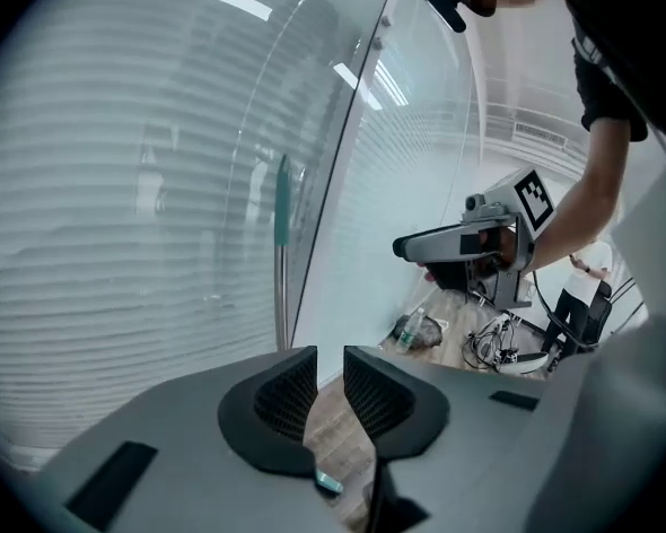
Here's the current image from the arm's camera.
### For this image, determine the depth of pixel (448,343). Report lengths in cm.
I'd say 116.0 centimeters.

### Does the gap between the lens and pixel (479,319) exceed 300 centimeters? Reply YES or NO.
NO

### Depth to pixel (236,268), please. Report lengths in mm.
Pixel (236,268) sits about 233 millimeters away.

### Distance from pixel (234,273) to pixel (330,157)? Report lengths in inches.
Roughly 9.7 inches.

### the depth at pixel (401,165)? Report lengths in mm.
The camera is 431 millimeters from pixel (401,165).

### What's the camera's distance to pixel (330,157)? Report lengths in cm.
I'd say 26.1 centimeters.

